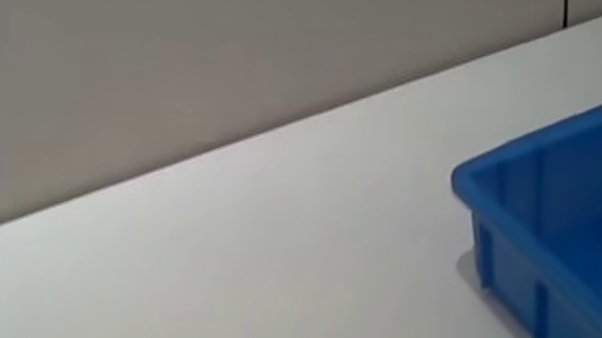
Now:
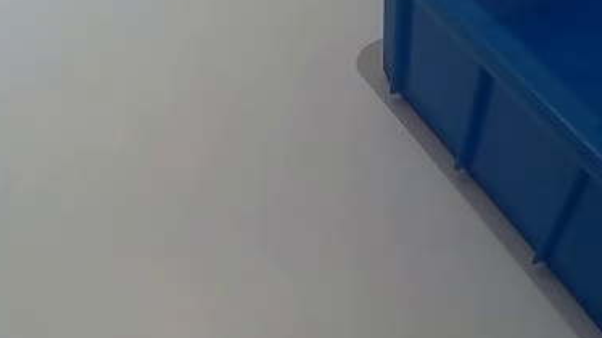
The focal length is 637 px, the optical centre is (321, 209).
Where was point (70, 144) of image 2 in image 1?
[251, 327]
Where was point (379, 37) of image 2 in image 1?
[472, 248]
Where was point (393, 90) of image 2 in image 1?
[484, 286]
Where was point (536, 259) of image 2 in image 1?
out of view
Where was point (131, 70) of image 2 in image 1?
[292, 273]
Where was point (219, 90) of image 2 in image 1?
[356, 288]
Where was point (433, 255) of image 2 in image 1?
out of view
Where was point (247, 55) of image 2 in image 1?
[375, 262]
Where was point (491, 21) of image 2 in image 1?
[539, 246]
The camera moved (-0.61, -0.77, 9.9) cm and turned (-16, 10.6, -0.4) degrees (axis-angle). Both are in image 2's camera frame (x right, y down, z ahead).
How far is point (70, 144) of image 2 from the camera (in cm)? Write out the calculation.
Same point in image 1: (251, 327)
Lens distortion: small
Without the rotation = (251, 327) rotated by (16, -10.6, 0.4) degrees = (129, 147)
Shift in x = 129 - 70 = 59 px
Pixels from centre = 129 - 321 = -192 px
Depth = (focal length * move right - pixels from centre * move ahead) / shift = (637 * (-0.61) - (-192) * 9.9) / 59 = (-388.57 - (-1900.8)) / 59 = 1512.23 / 59 = 25.6 cm
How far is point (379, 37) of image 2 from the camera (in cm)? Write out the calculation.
Same point in image 1: (472, 248)
Lens distortion: small
Without the rotation = (472, 248) rotated by (16, -10.6, 0.4) degrees = (353, 69)
Shift in y = 69 - 37 = 32 px
Pixels from centre = 69 - 209 = -140 px
Depth = (focal length * move down - pixels from centre * move ahead) / shift = (637 * (-0.77) - (-140) * 9.9) / 32 = (-490.49 - (-1386)) / 32 = 895.51 / 32 = 28.0 cm
